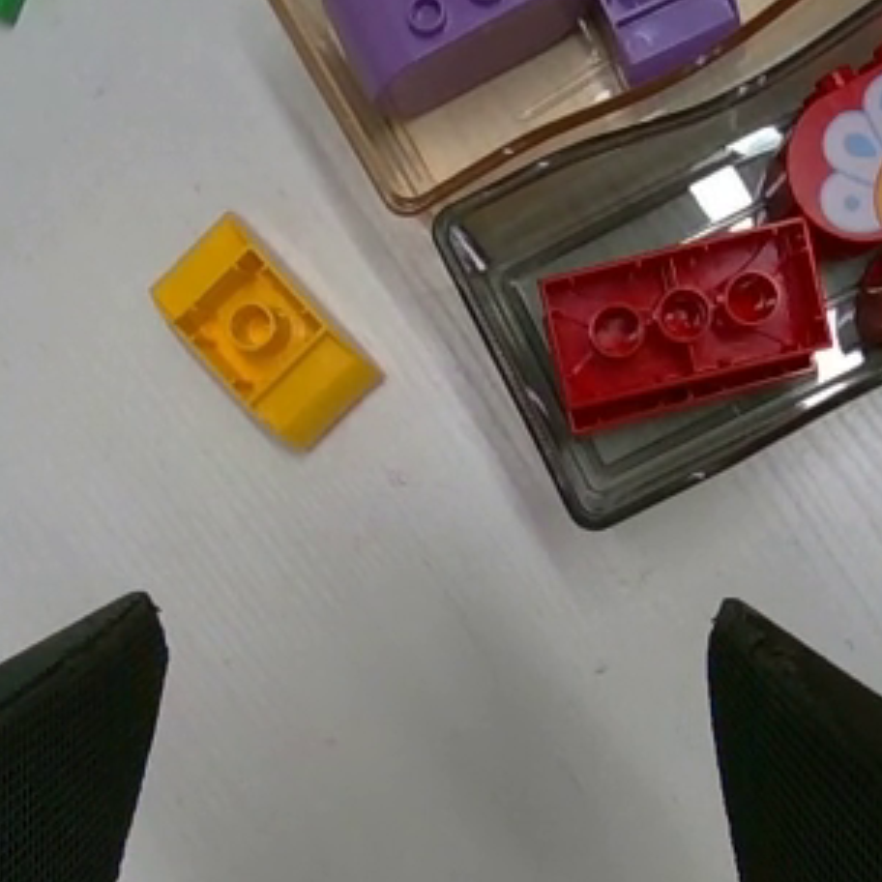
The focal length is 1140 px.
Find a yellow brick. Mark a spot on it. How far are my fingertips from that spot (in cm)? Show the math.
Where the fingertips would meet: at (431, 625), depth ≈ 14.9 cm
Yellow brick: at (230, 300), depth ≈ 31.2 cm
Forward = object depth − fingertip depth = 31.2 − 14.9 = 16.3 cm
Right of the fingertips ≈ -6.2 cm
Down from the fingertips ≈ -7.1 cm
Total distance = √(forward² + right² + down²) = √(16.3² + (-6.2)² + (-7.1)²) = 18.8 cm
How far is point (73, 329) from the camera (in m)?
0.33
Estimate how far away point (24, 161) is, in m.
0.33
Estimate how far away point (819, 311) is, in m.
0.26
